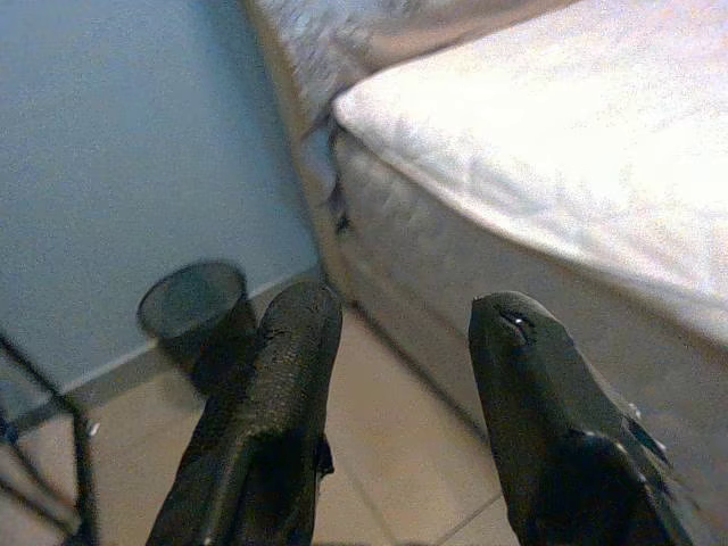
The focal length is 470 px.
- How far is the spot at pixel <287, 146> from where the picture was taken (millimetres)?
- The camera is 1039 mm from the spot at pixel <287, 146>.
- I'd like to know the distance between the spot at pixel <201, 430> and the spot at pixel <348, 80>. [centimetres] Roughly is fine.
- 88 cm
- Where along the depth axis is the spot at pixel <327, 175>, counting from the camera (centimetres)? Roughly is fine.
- Approximately 93 cm.
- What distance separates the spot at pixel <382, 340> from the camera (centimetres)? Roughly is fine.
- Estimated at 115 cm.
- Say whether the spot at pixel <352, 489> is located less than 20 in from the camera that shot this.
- No.
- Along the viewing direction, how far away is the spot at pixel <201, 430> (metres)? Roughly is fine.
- It's 0.06 m away.
